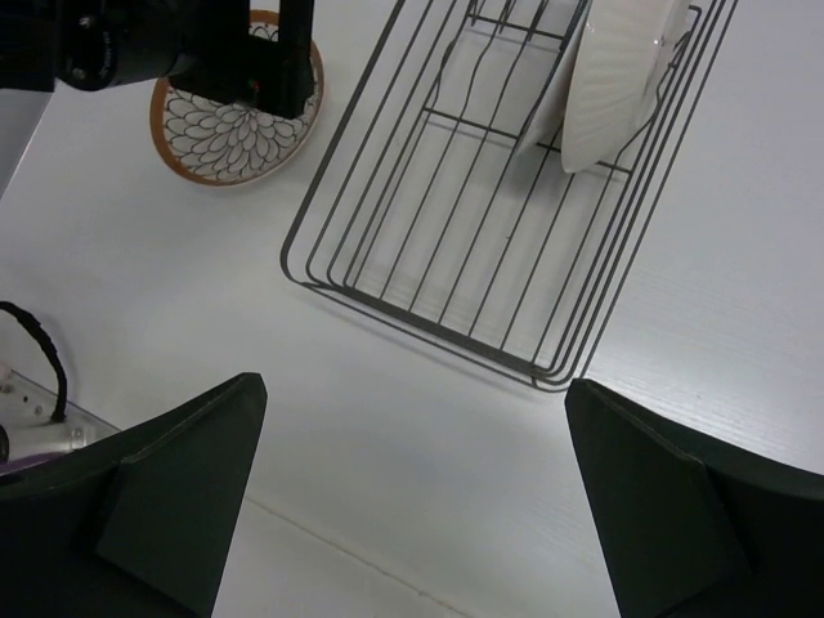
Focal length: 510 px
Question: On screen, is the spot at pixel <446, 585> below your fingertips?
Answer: yes

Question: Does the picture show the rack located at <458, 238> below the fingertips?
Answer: no

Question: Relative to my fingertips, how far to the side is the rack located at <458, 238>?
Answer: right 0.042 m

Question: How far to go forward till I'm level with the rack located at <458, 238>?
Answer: 0.293 m

